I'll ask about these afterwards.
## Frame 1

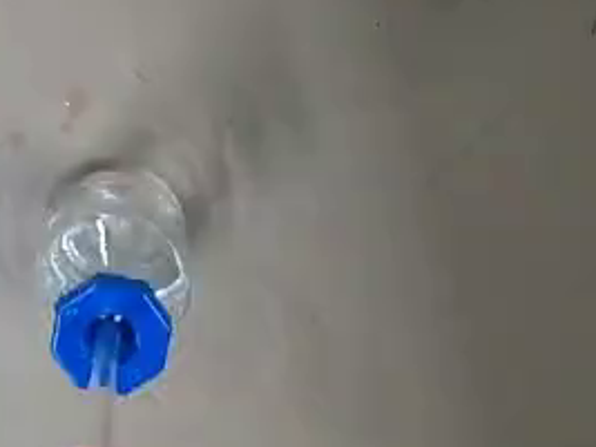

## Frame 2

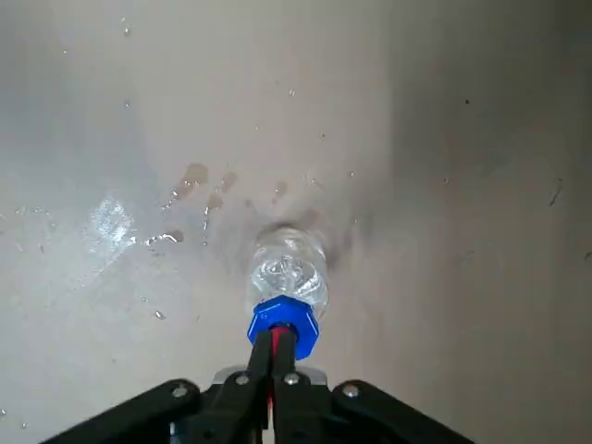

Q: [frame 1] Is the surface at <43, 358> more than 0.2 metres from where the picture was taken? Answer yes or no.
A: yes
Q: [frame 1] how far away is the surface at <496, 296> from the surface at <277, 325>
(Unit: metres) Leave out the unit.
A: 0.092
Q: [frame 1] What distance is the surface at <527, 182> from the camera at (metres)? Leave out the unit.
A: 0.372
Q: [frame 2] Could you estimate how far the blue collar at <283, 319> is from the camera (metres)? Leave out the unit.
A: 0.175
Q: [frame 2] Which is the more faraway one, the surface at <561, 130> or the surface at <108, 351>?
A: surface at <108, 351>
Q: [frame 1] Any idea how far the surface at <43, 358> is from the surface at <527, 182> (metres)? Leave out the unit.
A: 0.213
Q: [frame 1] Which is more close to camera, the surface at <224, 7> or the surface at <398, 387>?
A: surface at <224, 7>
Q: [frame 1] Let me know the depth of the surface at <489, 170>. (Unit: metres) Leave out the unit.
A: 0.368
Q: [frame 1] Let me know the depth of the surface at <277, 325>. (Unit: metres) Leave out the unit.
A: 0.372
